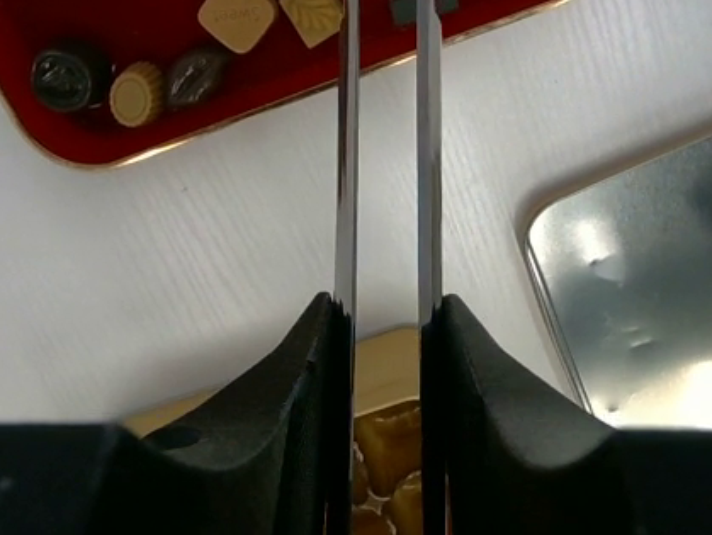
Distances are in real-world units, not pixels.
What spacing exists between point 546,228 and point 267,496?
10.53 inches

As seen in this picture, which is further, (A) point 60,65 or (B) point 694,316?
(B) point 694,316

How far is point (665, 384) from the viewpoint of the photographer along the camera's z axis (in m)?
0.331

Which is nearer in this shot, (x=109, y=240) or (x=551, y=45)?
(x=551, y=45)

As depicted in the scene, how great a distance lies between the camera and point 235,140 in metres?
0.284

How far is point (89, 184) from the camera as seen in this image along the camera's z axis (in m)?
0.292

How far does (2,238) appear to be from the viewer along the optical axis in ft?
0.995

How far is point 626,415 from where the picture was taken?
338 mm

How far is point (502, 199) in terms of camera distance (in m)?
0.293

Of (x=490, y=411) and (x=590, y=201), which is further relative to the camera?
(x=590, y=201)

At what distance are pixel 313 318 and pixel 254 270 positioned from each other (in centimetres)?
18.3

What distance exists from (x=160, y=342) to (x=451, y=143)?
0.540ft

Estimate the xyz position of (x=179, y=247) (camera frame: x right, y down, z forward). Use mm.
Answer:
(-78, -9, 304)

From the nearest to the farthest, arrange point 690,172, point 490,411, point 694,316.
point 490,411, point 690,172, point 694,316

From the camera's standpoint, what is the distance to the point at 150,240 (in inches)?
11.92

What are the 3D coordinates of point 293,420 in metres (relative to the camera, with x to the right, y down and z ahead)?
(-0.007, 0.018, 0.082)

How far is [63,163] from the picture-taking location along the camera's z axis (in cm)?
26.9

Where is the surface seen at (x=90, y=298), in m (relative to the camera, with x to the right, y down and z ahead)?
(-0.121, 0.014, 0.314)

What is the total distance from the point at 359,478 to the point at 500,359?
19.9 cm

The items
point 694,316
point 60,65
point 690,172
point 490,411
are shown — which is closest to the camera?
point 490,411

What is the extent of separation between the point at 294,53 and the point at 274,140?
3.8cm

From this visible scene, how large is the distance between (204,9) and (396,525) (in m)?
0.232

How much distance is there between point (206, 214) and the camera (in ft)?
0.976
